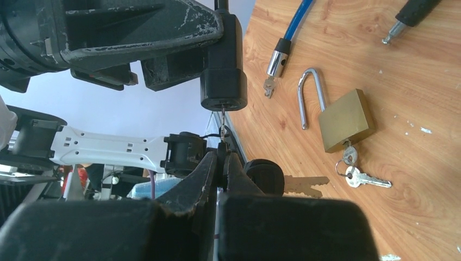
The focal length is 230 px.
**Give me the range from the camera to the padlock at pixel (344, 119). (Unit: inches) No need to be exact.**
Close to 9 in.

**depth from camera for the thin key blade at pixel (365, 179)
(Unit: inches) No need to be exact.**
Estimated at 8 in.

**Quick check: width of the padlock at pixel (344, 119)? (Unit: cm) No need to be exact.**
Close to 5 cm.

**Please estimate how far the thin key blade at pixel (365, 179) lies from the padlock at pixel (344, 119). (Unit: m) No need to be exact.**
Straight line: 0.06 m.

